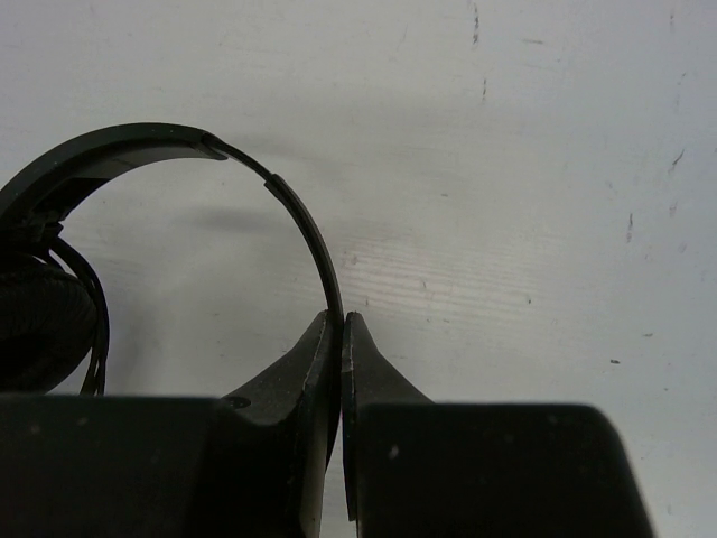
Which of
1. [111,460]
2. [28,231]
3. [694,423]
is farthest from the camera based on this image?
[694,423]

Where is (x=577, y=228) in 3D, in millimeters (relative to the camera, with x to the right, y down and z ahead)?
(113, -24, 224)

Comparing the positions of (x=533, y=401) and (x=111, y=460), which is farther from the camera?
(x=533, y=401)

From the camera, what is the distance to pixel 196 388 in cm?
21.9

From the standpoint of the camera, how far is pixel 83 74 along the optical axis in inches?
9.30

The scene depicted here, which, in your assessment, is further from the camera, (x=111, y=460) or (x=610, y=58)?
(x=610, y=58)

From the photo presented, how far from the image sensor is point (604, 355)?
0.218 meters

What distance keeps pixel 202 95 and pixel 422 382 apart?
0.623 ft

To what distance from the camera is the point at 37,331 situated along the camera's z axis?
0.149 meters

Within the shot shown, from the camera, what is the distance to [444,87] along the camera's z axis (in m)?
0.233

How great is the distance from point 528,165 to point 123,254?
0.708ft

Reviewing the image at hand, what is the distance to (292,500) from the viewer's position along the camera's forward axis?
0.062 metres

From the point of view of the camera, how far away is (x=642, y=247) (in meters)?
0.223

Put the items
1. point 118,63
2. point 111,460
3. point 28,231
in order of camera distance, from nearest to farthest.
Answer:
point 111,460
point 28,231
point 118,63

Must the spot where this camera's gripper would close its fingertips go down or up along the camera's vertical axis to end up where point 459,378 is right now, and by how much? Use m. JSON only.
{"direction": "down", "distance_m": 0.034}

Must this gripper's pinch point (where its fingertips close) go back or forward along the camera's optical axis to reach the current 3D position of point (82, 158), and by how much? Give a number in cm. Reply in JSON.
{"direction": "back", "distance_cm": 1.9}

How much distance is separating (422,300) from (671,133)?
0.522ft

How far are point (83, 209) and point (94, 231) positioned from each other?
1.4 centimetres

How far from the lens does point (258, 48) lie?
0.775 ft

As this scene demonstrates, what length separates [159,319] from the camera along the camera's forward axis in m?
0.223

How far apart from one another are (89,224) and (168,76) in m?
0.090

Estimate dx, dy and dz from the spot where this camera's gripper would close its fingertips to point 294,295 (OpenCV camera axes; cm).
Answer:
(-2.7, -0.7, 7.4)

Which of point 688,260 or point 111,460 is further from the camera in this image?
point 688,260

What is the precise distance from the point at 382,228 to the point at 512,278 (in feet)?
0.232

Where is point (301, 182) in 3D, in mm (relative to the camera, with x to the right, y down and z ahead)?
(-30, -49, 229)

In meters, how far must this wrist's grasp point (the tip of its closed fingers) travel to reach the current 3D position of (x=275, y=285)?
0.084

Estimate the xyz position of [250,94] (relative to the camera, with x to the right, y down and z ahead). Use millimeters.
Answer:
(-58, -97, 234)
